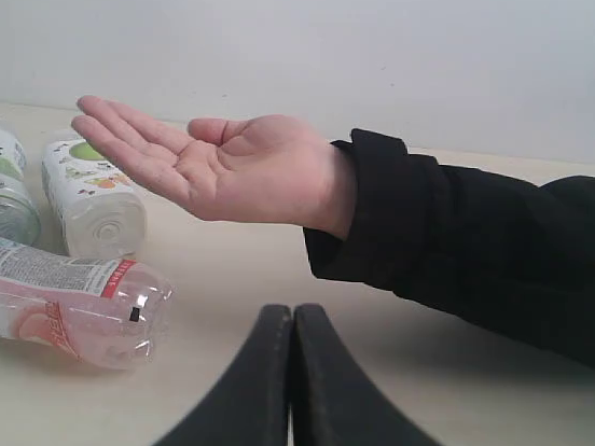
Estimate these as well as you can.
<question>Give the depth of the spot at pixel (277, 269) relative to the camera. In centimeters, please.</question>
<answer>around 43.5 centimeters</answer>
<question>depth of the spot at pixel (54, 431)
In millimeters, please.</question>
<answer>around 301 millimeters</answer>
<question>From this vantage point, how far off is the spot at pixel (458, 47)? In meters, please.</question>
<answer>around 0.579 meters</answer>
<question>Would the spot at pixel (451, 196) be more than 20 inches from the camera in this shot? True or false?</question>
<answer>false</answer>
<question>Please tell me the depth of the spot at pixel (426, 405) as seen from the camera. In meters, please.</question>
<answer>around 0.339 meters</answer>
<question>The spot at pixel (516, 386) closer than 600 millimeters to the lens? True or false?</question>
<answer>true</answer>
